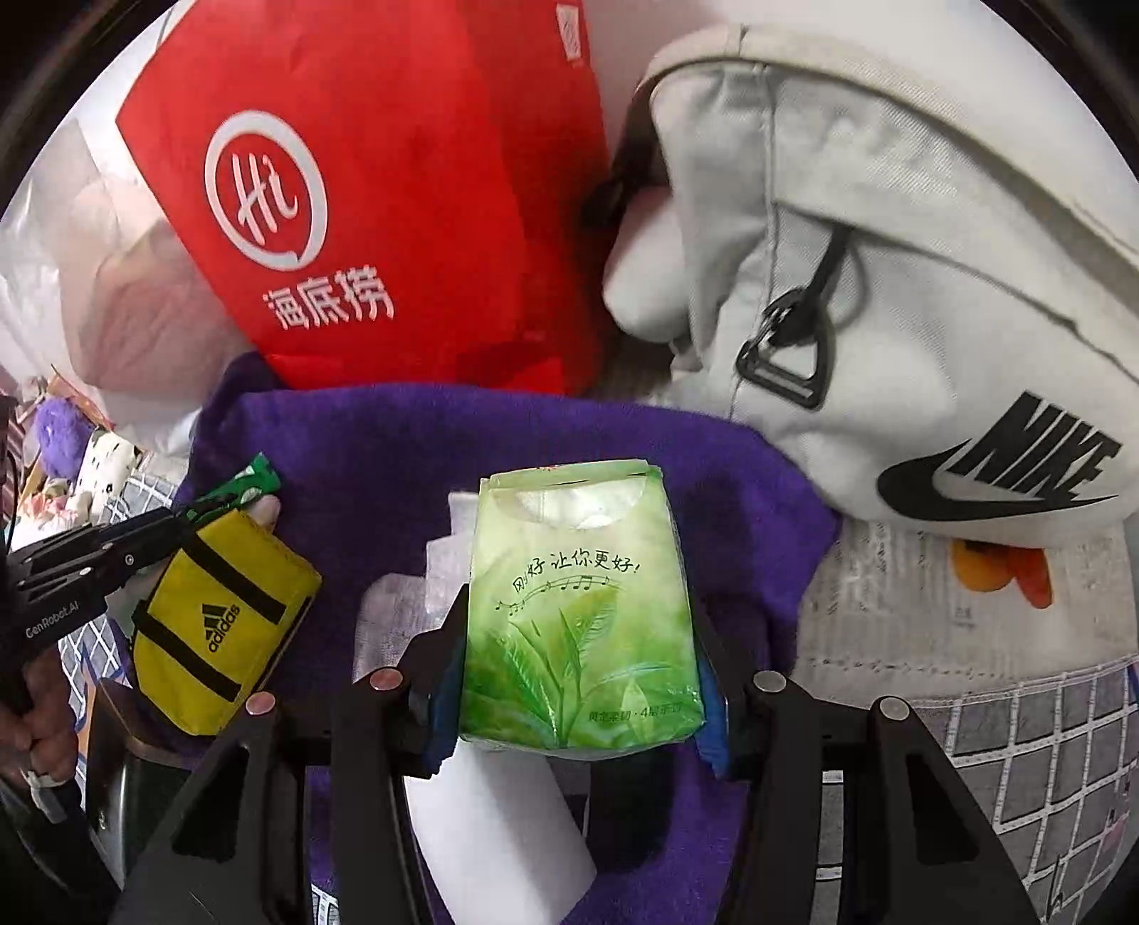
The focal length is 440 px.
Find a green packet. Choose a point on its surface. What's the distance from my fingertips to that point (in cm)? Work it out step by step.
Where the fingertips would meet: pixel (581, 604), depth ~ 12.9 cm
Green packet: pixel (579, 617), depth ~ 9.5 cm
Ahead = object depth - fingertip depth = 9.5 - 12.9 = -3.4 cm
Right of the fingertips ~ -0.1 cm
Down from the fingertips ~ -0.7 cm
Total distance = sqrt(ahead**2 + right**2 + down**2) = sqrt((-3.4)**2 + (-0.1)**2 + (-0.7)**2) = 3.5 cm
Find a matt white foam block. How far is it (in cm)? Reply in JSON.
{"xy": [504, 849], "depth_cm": 7.8}
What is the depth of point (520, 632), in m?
0.094
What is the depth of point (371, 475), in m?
0.212
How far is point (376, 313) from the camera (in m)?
0.170
